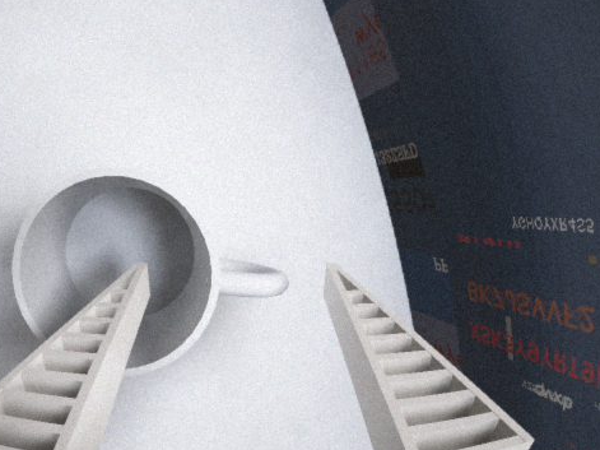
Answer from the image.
Q1. Please report the distance between the lens and the mug @ [117, 240].
Options: 4 inches | 17 inches | 2 inches | 8 inches
A1. 8 inches

Q2. I need to know if point [533, 338] is closer than 25 inches to the camera.
Options: Yes | No
A2. Yes

Q3. What's the z-distance of point [210, 64] from the camera?
Options: 5 inches | 9 inches
A3. 9 inches

Q4. In this image, which is closer: point [252, 305] or point [387, 133]?
Options: point [252, 305] | point [387, 133]
A4. point [252, 305]

Q5. Please report the distance between the lens and point [235, 363].
Options: 18 inches | 35 inches | 5 inches | 9 inches
A5. 9 inches

Q6. Point [288, 31] from the mug @ [117, 240], distance?
Options: 4 inches | 6 inches
A6. 6 inches

Q7. how far away is point [288, 31] from the camera in this shot
Options: 9 inches | 5 inches | 19 inches
A7. 9 inches

